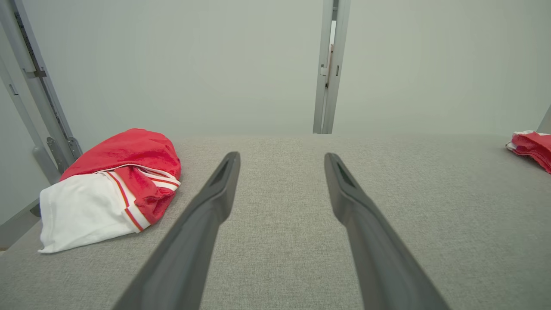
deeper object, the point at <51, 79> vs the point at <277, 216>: the point at <51, 79>
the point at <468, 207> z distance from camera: 29 centimeters
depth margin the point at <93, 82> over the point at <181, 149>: 29 centimeters
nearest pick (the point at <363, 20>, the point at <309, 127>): the point at <363, 20>
